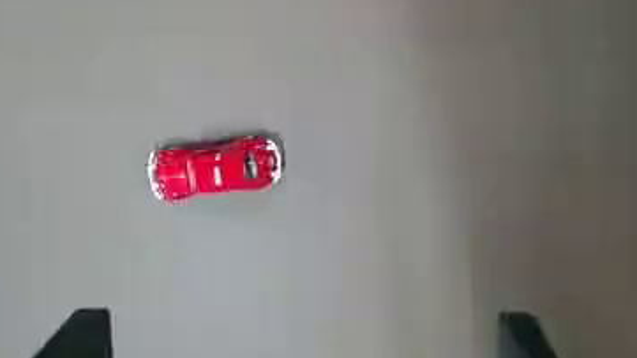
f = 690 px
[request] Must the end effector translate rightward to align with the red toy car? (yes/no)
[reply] no
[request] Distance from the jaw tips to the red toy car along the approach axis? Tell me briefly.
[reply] To be level with the red toy car, the gripper must still advance 0.434 m.
